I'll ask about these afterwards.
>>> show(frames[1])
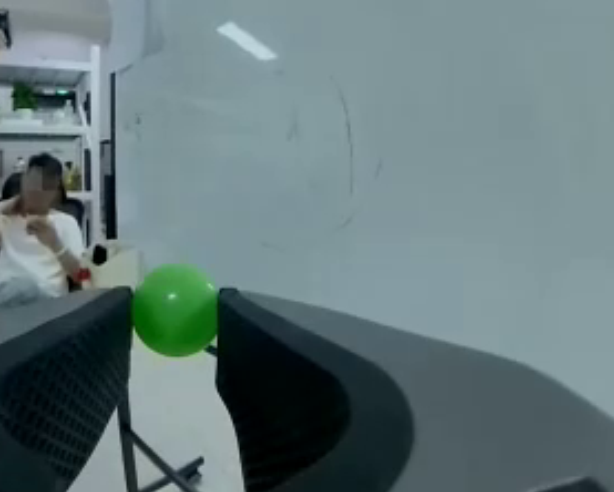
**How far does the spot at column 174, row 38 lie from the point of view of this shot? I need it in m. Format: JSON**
{"result_m": 0.554}

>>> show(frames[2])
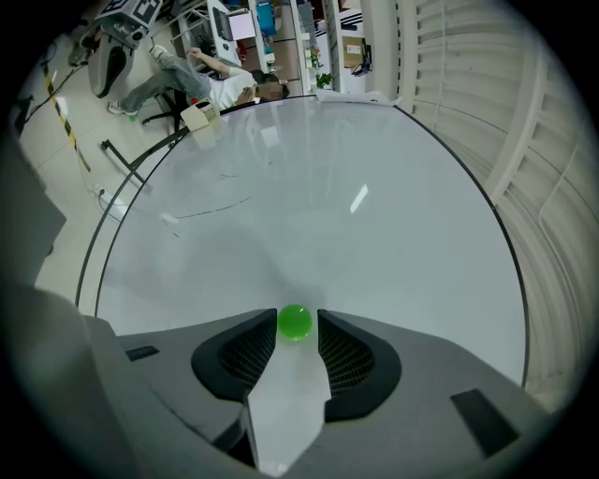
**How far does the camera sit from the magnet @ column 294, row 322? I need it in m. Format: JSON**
{"result_m": 0.102}

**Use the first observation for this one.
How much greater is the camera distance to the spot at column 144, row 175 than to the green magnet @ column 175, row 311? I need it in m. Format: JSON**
{"result_m": 0.575}

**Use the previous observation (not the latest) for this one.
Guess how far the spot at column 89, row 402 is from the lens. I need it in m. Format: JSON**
{"result_m": 0.084}

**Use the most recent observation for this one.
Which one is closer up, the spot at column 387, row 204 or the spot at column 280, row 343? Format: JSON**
{"result": "spot at column 280, row 343"}

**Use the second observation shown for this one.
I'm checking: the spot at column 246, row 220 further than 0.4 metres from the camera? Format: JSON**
{"result": false}

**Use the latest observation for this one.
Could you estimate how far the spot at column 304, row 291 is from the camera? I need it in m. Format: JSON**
{"result_m": 0.147}

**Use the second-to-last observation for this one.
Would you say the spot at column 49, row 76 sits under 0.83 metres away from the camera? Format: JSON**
{"result": false}

